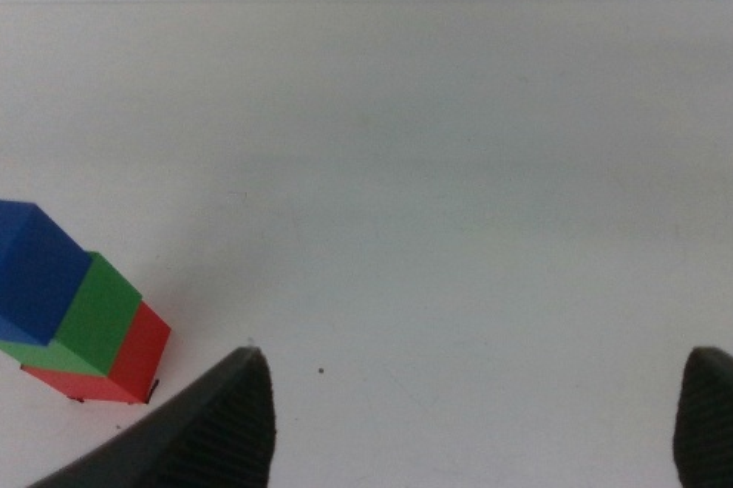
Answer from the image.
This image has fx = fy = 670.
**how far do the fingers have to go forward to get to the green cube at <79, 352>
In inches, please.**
7.8 in

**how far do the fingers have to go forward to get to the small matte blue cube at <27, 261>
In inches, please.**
7.2 in

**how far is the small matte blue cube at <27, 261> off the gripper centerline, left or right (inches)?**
Left by 7.8 in

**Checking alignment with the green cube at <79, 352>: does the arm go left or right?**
Left

